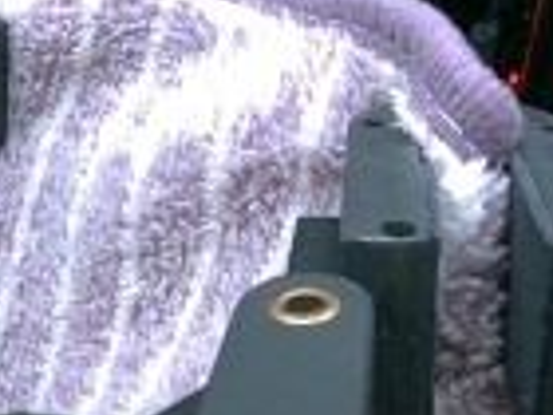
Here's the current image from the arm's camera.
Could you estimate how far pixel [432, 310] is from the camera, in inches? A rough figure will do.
~3 inches
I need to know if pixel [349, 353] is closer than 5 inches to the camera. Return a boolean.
true
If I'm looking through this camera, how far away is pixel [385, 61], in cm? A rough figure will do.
~12 centimeters
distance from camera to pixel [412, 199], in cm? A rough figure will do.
~8 centimeters
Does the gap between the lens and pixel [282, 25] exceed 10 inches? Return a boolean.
false
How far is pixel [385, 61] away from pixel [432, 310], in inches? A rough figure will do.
~2 inches
